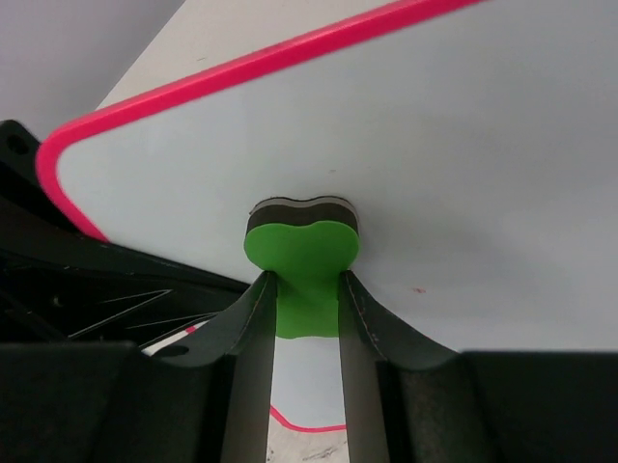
What's the camera's distance to point (71, 216)?
A) 0.137 metres B) 0.711 metres C) 0.411 metres D) 0.237 metres
=> A
What's the camera's distance to point (237, 264)?
A) 0.408 metres B) 0.657 metres C) 0.158 metres D) 0.254 metres
=> C
What's the camera's distance to point (575, 191)?
A) 0.082 metres B) 0.143 metres
=> B
What's the camera's distance to point (140, 276)?
A) 0.070 metres B) 0.147 metres
=> B
What's the camera's distance to point (224, 423)?
A) 0.095 metres B) 0.061 metres
=> B
